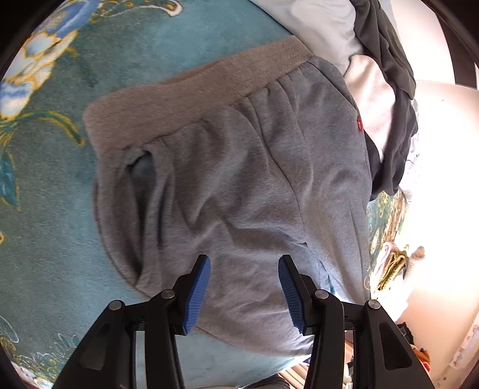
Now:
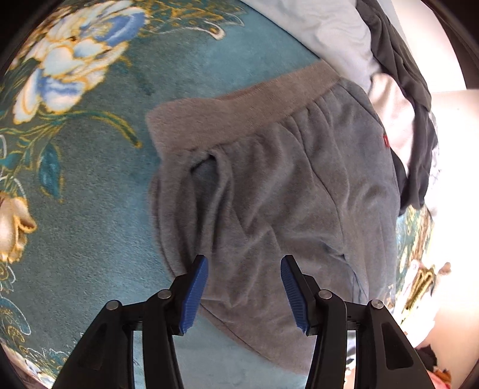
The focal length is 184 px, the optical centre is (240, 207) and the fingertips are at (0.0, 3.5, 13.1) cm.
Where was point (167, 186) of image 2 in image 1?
[102, 192]
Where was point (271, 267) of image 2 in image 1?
[226, 257]
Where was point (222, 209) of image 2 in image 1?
[163, 207]
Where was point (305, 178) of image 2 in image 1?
[259, 167]
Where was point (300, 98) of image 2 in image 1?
[259, 77]
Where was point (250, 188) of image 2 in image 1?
[194, 182]
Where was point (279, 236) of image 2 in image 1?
[231, 228]
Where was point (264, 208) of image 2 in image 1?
[213, 200]
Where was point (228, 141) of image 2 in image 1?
[168, 131]
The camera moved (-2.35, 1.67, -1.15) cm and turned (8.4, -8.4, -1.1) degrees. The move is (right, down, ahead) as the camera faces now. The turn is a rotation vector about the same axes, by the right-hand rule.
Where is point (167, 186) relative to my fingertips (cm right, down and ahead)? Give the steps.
In image 1: (102, 192)
Lens distortion: too large to triangulate
Depth by eye ≈ 13.6 cm
Right of the camera ≈ -5.7 cm
Down from the camera ≈ -1.6 cm
Offset = (right, down, depth) − fingertips = (-5.7, -1.6, 13.6) − (0.0, 3.5, 13.1) = (-5.7, -5.1, 0.5) cm
If I closed now, would that point be between the fingertips? no
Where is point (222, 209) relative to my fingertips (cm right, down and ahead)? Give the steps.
In image 1: (163, 207)
Lens distortion: too large to triangulate
Depth by eye ≈ 15.7 cm
Right of the camera = (x − centre x) × depth / focal length = (222 − 240) × 15.7 / 184 = -1.5 cm
Down from the camera = (y − centre y) × depth / focal length = (209 − 207) × 15.7 / 184 = 0.2 cm
Offset = (right, down, depth) − fingertips = (-1.5, 0.2, 15.7) − (0.0, 3.5, 13.1) = (-1.5, -3.3, 2.6) cm
If I closed now, would that point be between the fingertips? no
